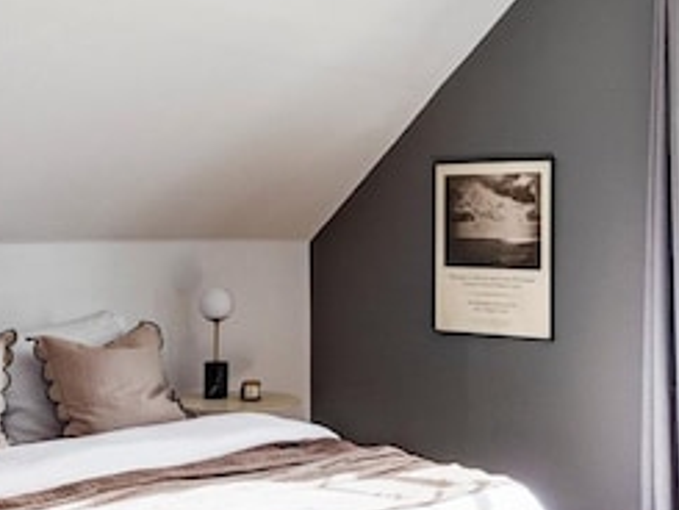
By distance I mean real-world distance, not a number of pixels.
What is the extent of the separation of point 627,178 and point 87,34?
6.74 ft

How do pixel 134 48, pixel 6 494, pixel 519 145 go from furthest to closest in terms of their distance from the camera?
pixel 519 145
pixel 134 48
pixel 6 494

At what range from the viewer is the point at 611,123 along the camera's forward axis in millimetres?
4452

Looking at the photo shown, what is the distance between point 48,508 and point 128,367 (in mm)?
1055

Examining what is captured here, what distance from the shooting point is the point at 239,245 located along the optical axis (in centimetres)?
550

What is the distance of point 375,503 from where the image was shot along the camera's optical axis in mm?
3173

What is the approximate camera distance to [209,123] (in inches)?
182

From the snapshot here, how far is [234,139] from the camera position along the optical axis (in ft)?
15.7

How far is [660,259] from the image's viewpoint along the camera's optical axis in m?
4.15

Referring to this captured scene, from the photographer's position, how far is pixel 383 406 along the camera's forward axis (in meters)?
5.41

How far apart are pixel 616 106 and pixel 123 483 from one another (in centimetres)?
233

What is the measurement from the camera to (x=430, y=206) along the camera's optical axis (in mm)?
5154

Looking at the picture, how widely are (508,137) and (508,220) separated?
354 millimetres

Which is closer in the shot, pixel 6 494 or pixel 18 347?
pixel 6 494

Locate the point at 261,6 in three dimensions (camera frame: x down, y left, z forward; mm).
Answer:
(-877, 267, 4104)

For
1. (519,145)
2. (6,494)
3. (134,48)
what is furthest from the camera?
(519,145)

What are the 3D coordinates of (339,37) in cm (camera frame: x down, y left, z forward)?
(-84, 0, 448)

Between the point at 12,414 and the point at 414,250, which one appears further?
the point at 414,250

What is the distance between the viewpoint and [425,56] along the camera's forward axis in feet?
15.9

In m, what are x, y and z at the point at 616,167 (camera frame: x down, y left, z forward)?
(-0.34, -1.09, 4.44)

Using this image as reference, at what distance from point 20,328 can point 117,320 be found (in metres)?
0.37

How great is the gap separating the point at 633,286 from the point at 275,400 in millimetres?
1599
